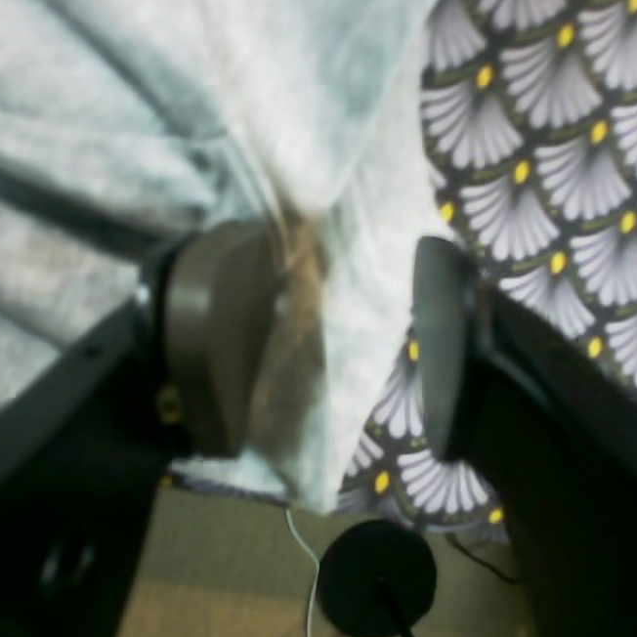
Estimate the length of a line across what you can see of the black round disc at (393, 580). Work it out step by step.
Actual size ≈ 19.6 cm
Edges: (318, 580), (436, 580)
Size in pixels = 436 - 318 = 118 px
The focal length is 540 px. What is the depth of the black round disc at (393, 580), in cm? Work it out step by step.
Distance from the camera = focal length · actual size / size in pixels = 540 · 19.6 / 118 = 89.7 cm
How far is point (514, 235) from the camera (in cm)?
15.6
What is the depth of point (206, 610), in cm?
83.7
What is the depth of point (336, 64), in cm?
12.1
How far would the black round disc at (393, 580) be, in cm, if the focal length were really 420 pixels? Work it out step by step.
Distance from the camera = focal length · actual size / size in pixels = 420 · 19.6 / 118 = 69.8 cm
